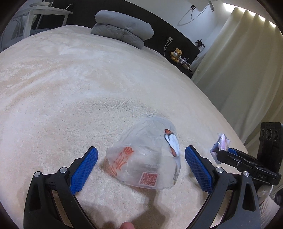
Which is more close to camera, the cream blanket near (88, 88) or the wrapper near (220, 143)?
the wrapper
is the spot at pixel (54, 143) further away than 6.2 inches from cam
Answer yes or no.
no
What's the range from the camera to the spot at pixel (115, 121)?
163 millimeters
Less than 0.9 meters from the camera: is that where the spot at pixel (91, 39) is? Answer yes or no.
yes
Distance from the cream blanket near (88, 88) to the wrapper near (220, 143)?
248 millimeters
